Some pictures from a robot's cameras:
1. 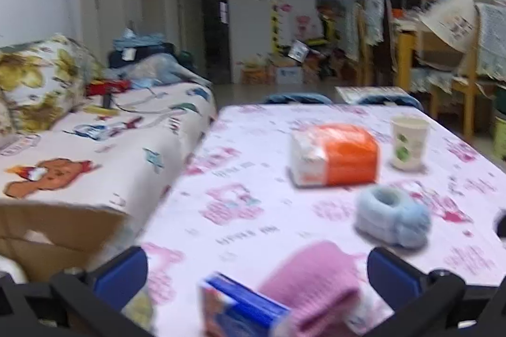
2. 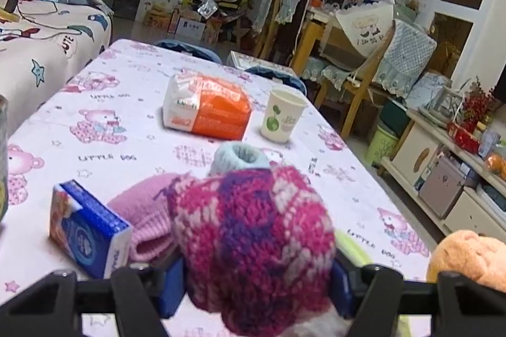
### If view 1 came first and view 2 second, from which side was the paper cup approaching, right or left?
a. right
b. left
a

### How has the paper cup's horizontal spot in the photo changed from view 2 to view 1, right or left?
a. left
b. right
b

